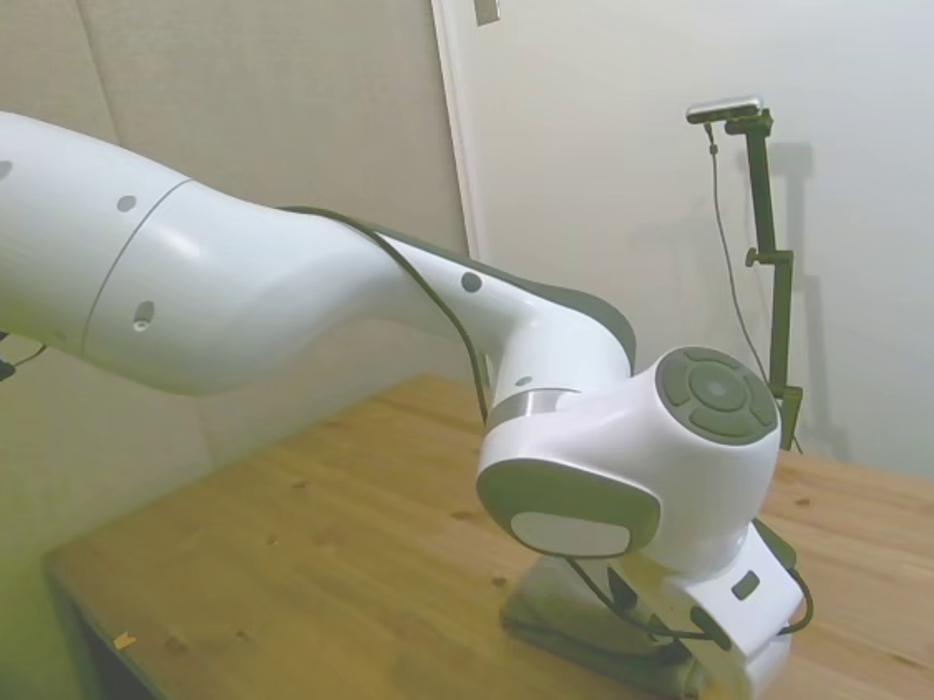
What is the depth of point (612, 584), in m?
0.574
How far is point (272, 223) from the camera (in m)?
0.347
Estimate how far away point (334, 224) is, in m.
0.387
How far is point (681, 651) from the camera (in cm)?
52.2
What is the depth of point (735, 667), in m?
0.447
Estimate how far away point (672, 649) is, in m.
0.534
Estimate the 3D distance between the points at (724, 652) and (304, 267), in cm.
38.2
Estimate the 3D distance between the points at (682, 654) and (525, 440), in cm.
28.3
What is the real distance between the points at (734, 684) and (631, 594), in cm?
13.6
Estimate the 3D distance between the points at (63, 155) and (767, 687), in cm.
52.6
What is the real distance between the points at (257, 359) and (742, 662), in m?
0.358
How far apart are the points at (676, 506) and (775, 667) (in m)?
0.163
